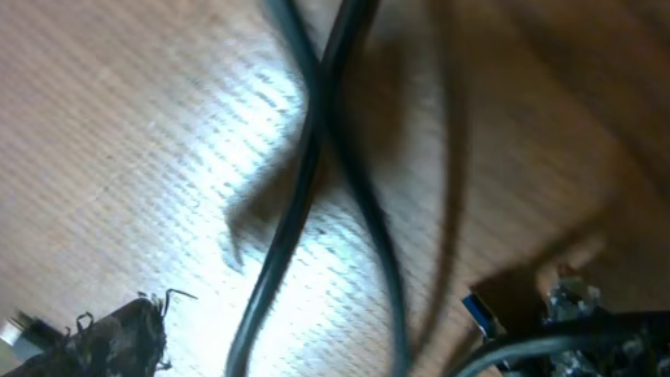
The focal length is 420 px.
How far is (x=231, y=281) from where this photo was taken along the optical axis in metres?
0.120

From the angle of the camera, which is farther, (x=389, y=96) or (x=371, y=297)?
(x=371, y=297)

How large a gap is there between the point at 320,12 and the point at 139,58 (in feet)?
0.151

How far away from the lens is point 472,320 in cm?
10.4

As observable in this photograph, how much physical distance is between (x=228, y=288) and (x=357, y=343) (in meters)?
0.040

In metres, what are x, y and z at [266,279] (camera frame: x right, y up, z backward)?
(-0.019, -0.025, -0.116)

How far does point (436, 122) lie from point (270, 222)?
4.9cm

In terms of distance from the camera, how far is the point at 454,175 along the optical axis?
0.090 metres

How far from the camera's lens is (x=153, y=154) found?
10.9 cm

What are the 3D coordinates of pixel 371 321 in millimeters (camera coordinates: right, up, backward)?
(10, -36, -113)

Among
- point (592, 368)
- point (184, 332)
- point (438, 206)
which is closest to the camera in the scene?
point (592, 368)

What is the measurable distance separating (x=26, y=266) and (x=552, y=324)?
0.161 m

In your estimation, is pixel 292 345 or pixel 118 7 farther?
pixel 292 345

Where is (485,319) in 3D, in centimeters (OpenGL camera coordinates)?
(3.6, -3.1, -9.9)

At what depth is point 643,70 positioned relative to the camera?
0.072 metres

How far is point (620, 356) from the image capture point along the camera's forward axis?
7.2 centimetres

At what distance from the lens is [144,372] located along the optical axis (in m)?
0.089

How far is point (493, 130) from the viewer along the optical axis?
8.3cm

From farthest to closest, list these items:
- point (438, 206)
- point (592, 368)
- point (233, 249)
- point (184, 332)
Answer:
point (184, 332)
point (233, 249)
point (438, 206)
point (592, 368)

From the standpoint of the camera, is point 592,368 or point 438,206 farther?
point 438,206

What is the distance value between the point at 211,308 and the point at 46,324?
3.03 inches

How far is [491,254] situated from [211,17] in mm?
81

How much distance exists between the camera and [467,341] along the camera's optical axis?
0.107 m
